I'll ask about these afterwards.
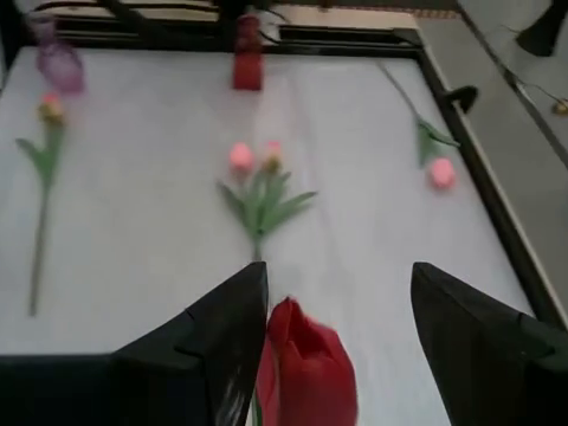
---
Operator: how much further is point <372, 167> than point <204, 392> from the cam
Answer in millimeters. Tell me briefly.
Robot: Close to 532 millimetres.
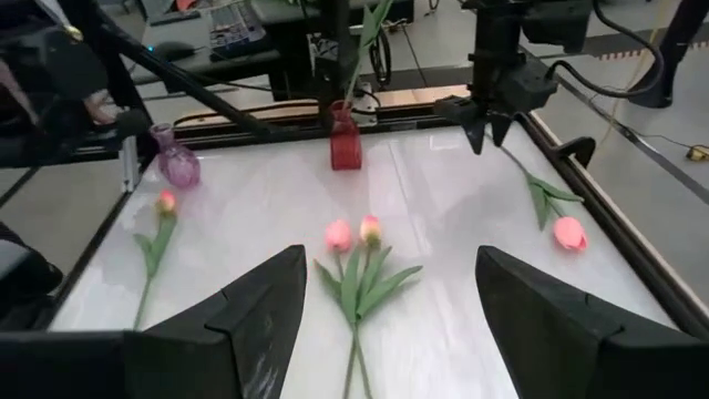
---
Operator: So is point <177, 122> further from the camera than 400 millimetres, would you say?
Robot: yes
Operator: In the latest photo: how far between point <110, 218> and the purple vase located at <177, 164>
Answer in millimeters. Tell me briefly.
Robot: Best guess: 136 millimetres.
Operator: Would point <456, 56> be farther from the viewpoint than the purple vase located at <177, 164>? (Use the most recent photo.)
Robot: yes
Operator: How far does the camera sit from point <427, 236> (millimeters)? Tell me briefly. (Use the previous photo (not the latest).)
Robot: Looks like 528 millimetres.
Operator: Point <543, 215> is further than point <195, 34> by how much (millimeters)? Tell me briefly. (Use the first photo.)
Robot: Close to 1011 millimetres.
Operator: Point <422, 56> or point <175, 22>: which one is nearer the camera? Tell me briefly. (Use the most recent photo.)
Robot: Point <175, 22>.
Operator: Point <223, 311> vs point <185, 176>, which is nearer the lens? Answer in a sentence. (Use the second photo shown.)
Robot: Point <223, 311> sits closer.
